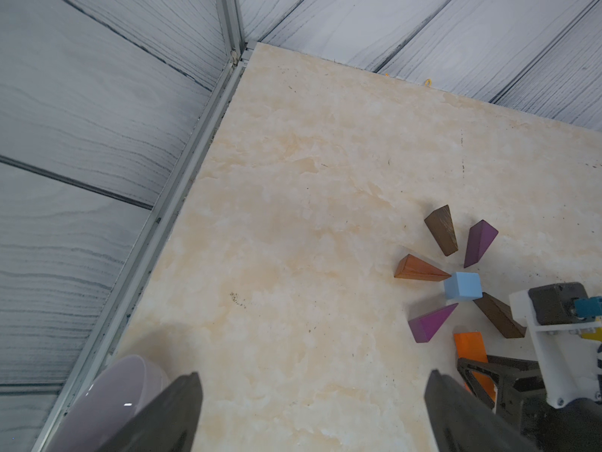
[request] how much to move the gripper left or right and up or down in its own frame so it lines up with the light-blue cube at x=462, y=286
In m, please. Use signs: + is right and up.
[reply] 0.195, -0.104
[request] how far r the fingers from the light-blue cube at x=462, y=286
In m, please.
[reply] 0.295
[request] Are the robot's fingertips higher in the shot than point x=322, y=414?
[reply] yes
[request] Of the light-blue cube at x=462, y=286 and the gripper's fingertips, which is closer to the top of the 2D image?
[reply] the light-blue cube at x=462, y=286
